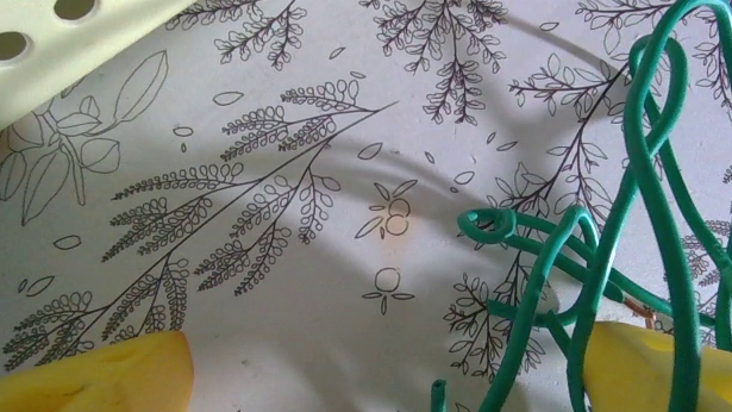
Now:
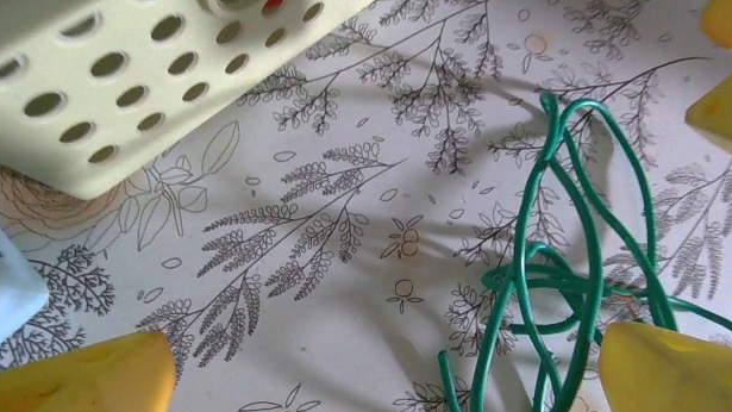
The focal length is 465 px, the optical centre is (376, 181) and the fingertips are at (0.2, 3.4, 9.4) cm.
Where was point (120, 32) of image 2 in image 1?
out of view
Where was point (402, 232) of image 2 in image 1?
[388, 203]
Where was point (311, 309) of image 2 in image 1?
[257, 307]
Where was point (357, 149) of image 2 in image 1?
[328, 89]
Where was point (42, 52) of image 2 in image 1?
out of view
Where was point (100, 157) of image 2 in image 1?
out of view
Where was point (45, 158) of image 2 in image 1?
out of view
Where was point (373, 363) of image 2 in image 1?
[341, 384]
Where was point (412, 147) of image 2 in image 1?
[404, 86]
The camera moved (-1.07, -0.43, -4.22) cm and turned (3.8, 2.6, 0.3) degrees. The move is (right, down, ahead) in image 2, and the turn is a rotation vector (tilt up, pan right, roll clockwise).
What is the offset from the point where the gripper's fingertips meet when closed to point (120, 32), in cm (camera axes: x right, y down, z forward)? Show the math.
Match in image 1: out of view, so can't triangulate
Depth: about 9.1 cm
Right of the camera = (x - centre x) * depth / focal length = (120 - 376) * 9.1 / 465 = -5.0 cm
Down from the camera = (y - centre y) * depth / focal length = (32 - 181) * 9.1 / 465 = -2.9 cm
From the fingertips = (right, down, depth) - fingertips = (-5.0, -2.9, 9.1) - (0.2, 3.4, 9.4) = (-5.2, -6.3, -0.3) cm
Between the fingers? no
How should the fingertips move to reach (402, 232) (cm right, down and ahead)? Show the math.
Match in image 1: (388, 203)
Lens distortion: small
With the camera's turn undone = (388, 203) rotated by (-3.8, -2.6, -0.3) degrees = (367, 234)
Parallax in x = 367 - 402 = -35 px
Pixels from centre = 367 - 376 = -9 px
Depth = (focal length * move right - pixels from centre * move ahead) / parallax = (465 * (-1.07) - (-9) * (-4.22)) / (-35) = (-497.55 - 37.98) / (-35) = -535.53 / (-35) = 15.3 cm
Right of the camera = (x - centre x) * depth / focal length = (402 - 376) * 15.3 / 465 = 0.9 cm
Down from the camera = (y - centre y) * depth / focal length = (232 - 181) * 15.3 / 465 = 1.7 cm
From the fingertips = (right, down, depth) - fingertips = (0.9, 1.7, 15.3) - (0.2, 3.4, 9.4) = (0.7, -1.7, 5.9) cm
Between the fingers? no
